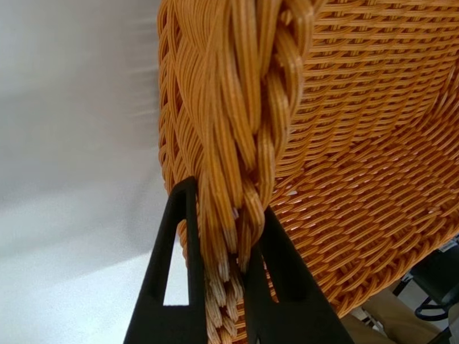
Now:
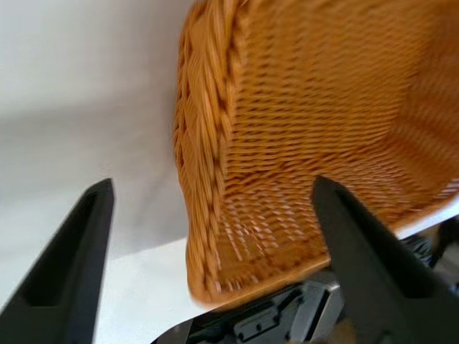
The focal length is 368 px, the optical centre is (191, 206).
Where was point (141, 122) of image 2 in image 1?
[111, 109]
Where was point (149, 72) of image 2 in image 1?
[116, 39]
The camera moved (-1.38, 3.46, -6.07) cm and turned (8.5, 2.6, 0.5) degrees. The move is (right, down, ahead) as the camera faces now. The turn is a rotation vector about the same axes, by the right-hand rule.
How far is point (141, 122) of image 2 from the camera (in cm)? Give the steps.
Same point in image 1: (111, 109)
Lens distortion: small
With the camera's turn undone = (111, 109) rotated by (-8.5, -2.6, -0.5) degrees = (95, 166)
Disparity in x = 95 - 141 = -46 px
Pixels from centre = 95 - 191 = -96 px
Depth = (focal length * move right - pixels from centre * move ahead) / disparity = (368 * (-1.38) - (-96) * (-6.07)) / (-46) = (-507.84 - 582.72) / (-46) = -1090.56 / (-46) = 23.7 cm
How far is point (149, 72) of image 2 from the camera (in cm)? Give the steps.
Same point in image 1: (116, 39)
Lens distortion: small
With the camera's turn undone = (116, 39) rotated by (-8.5, -2.6, -0.5) degrees = (102, 100)
Disparity in x = 102 - 149 = -47 px
Pixels from centre = 102 - 191 = -89 px
Depth = (focal length * move right - pixels from centre * move ahead) / disparity = (368 * (-1.38) - (-89) * (-6.07)) / (-47) = (-507.84 - 540.23) / (-47) = -1048.07 / (-47) = 22.3 cm
